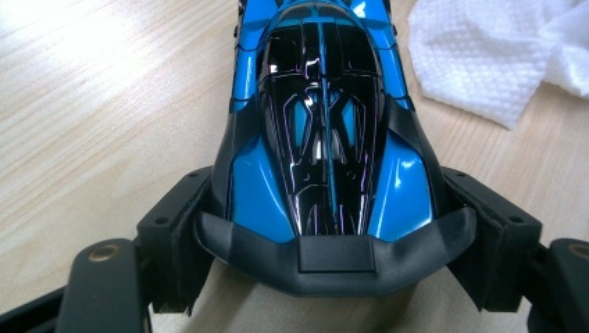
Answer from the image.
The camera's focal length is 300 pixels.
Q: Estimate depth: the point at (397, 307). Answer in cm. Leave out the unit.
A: 9.3
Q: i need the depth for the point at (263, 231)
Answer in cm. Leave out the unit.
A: 7.1
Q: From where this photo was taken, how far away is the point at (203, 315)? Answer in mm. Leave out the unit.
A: 92
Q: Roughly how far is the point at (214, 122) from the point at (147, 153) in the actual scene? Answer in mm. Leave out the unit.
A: 29
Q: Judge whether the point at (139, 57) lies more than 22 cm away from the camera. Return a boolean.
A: False
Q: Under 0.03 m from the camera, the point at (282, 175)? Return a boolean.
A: False
